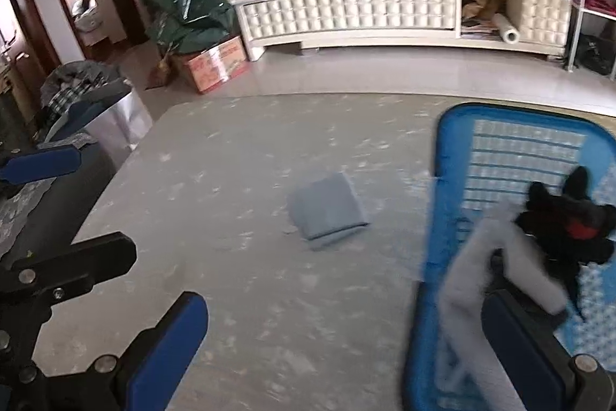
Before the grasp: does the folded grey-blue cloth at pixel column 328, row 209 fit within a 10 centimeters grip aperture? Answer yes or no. Yes
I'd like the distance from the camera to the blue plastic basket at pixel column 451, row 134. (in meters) Close to 0.24 meters.
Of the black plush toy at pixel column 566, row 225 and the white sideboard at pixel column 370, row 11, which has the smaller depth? The black plush toy, by the look of it.
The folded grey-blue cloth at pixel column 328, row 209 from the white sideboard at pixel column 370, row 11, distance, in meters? Approximately 1.34 meters.
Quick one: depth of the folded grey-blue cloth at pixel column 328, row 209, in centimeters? The folded grey-blue cloth at pixel column 328, row 209 sits about 37 centimeters away.
